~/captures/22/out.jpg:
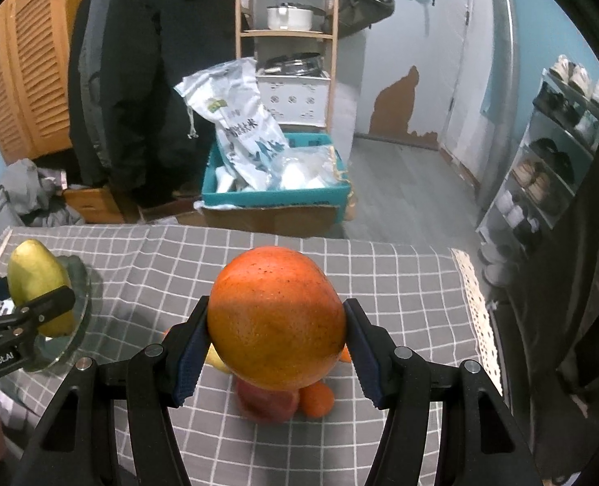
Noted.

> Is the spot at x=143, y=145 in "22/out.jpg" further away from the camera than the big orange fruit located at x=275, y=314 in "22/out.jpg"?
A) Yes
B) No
A
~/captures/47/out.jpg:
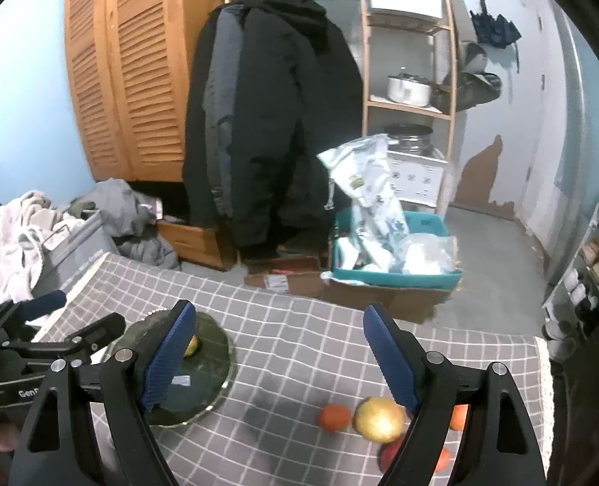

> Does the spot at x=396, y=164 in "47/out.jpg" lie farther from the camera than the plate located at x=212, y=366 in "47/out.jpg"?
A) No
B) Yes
B
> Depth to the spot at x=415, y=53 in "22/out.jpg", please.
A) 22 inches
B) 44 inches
B
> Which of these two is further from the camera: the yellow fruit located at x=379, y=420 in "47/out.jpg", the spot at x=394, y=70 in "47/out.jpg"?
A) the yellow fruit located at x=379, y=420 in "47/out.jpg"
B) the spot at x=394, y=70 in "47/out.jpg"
B
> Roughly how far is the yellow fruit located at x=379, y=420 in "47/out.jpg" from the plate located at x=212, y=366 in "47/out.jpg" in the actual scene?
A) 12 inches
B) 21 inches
A
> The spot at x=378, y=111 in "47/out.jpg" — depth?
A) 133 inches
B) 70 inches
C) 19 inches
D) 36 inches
D
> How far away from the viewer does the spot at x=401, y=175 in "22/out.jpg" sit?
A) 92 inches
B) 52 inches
B
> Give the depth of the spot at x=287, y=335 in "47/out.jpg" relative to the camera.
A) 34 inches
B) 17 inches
B
